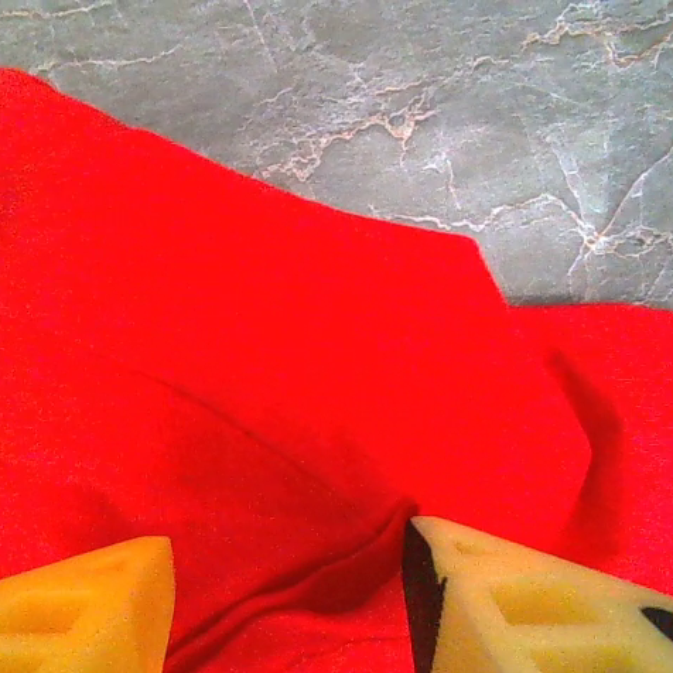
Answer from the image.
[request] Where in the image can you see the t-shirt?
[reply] (x=188, y=325)
